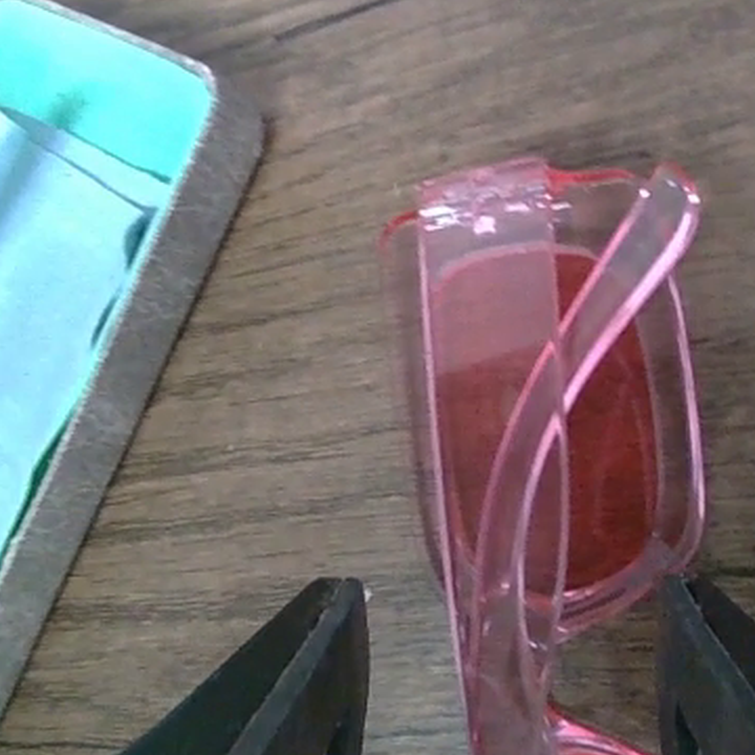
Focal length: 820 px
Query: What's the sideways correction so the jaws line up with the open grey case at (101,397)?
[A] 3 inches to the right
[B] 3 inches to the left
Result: B
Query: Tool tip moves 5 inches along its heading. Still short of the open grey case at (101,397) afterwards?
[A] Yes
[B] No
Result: B
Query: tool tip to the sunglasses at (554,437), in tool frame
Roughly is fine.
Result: 0 inches to the right, 0 inches up and 1 inch forward.
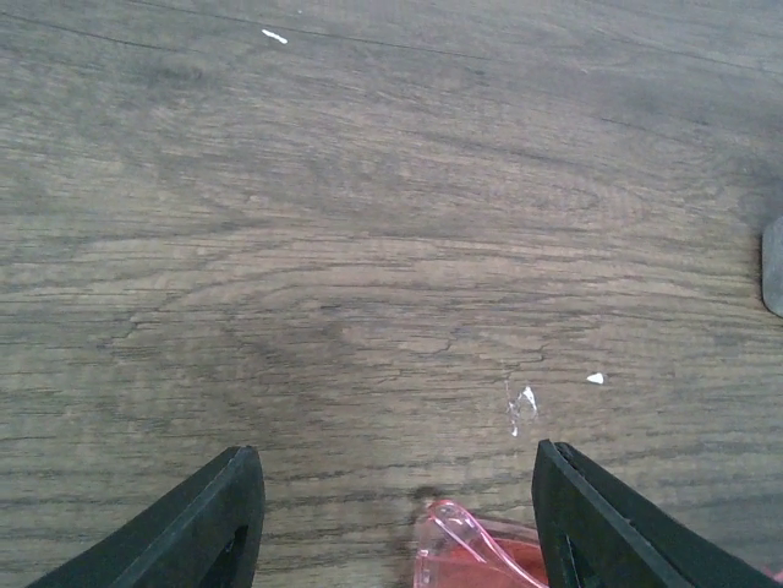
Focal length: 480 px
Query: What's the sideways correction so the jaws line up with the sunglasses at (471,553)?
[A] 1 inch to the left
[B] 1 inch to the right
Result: B
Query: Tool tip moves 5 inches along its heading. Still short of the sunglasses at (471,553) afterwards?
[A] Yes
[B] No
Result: B
